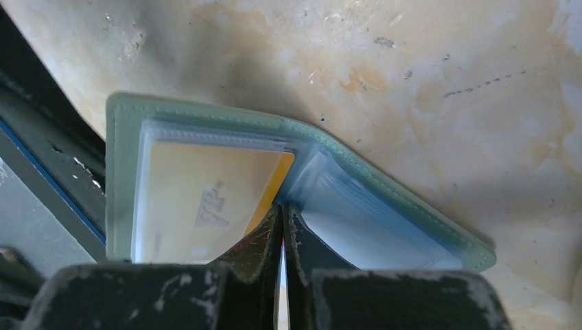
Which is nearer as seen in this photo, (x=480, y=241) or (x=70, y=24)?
(x=480, y=241)

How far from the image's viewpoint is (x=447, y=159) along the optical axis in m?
0.106

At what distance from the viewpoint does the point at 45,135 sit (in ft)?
0.761

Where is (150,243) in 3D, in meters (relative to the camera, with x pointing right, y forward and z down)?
(-0.068, 0.142, 0.037)

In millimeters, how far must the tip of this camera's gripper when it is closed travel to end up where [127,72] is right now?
109

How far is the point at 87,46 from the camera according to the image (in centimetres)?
15.9

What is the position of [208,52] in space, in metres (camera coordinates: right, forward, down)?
(-0.035, 0.127, -0.049)

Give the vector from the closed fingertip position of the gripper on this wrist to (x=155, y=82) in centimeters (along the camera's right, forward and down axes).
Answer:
(-6.5, 0.2, -6.3)

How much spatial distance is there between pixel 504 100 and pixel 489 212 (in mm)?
43

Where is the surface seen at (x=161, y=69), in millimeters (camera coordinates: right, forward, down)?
(-63, 144, -48)

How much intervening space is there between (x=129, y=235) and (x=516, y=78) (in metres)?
0.159

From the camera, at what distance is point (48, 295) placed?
0.032 m

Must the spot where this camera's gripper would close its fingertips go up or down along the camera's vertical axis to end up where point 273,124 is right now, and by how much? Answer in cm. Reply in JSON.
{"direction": "up", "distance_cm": 3.7}

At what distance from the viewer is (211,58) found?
5.04 inches

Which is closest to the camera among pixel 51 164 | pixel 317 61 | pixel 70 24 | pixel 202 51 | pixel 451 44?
pixel 451 44

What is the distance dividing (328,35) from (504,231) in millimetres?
97

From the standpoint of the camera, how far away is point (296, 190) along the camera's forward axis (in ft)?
0.455

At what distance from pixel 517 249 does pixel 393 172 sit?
0.054 metres

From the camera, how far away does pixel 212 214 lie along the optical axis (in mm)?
138

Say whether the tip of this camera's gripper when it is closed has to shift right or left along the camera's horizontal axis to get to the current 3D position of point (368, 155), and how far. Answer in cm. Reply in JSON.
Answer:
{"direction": "right", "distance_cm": 3.5}

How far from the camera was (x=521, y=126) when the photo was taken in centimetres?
9.1

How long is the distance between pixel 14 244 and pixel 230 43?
534 millimetres

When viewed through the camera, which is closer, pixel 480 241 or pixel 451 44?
pixel 451 44

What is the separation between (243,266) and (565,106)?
0.100 metres

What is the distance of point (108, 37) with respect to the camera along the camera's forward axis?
14.9 cm

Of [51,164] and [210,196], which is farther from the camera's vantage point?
[51,164]

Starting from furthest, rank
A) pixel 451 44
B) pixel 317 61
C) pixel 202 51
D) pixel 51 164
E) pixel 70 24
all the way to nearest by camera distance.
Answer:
pixel 51 164
pixel 70 24
pixel 202 51
pixel 317 61
pixel 451 44
